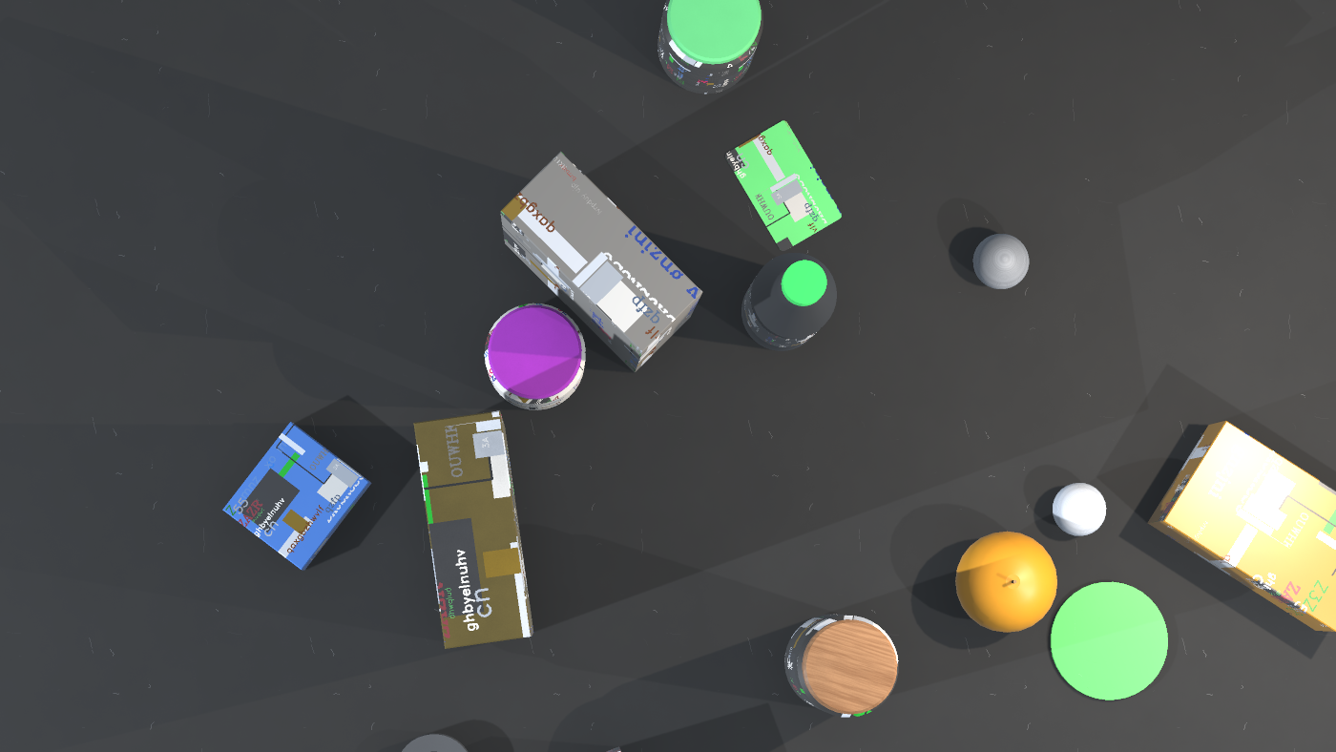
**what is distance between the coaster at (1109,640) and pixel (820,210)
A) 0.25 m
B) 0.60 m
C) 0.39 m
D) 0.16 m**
C

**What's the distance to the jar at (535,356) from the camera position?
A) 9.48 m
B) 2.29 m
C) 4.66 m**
B

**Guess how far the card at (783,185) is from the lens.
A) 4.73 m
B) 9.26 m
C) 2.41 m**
C

